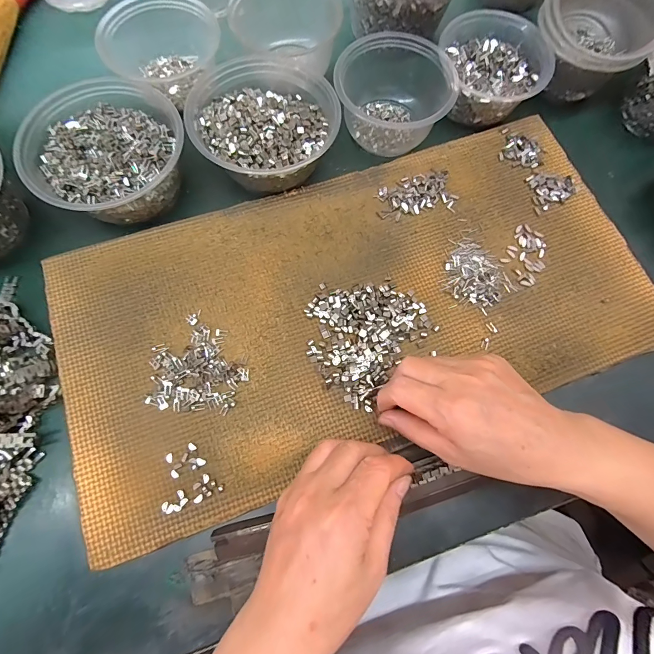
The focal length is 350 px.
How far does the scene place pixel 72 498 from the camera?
27.3cm

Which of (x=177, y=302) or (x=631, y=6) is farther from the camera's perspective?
(x=631, y=6)

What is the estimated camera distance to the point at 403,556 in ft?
0.893

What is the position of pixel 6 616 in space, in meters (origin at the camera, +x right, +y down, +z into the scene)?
(-0.227, 0.205, 0.249)

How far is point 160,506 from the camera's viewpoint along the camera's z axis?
26.3cm

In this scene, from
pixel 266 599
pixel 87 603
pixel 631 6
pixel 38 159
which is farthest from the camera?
pixel 631 6

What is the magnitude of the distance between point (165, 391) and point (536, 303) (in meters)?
0.336

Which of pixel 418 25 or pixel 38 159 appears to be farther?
pixel 418 25

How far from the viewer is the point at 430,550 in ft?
0.897

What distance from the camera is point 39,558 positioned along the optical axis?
0.260 metres

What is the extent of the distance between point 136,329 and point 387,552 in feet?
0.852

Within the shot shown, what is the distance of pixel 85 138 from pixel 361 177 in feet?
0.835

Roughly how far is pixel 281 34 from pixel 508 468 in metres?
0.543

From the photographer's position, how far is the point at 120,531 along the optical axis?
25.8cm

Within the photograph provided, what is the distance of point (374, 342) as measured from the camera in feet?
0.997

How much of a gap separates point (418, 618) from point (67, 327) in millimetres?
367

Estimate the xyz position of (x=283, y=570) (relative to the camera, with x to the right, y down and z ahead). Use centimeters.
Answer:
(-2.4, 13.8, 19.8)

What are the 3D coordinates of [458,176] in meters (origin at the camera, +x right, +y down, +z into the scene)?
(0.135, -0.155, 0.362)

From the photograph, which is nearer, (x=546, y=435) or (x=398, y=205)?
(x=546, y=435)

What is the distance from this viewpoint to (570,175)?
1.188 feet

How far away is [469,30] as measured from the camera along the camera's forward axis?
0.373 metres

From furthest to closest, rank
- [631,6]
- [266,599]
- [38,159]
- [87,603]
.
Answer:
1. [631,6]
2. [38,159]
3. [87,603]
4. [266,599]

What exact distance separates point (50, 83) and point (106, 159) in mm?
210
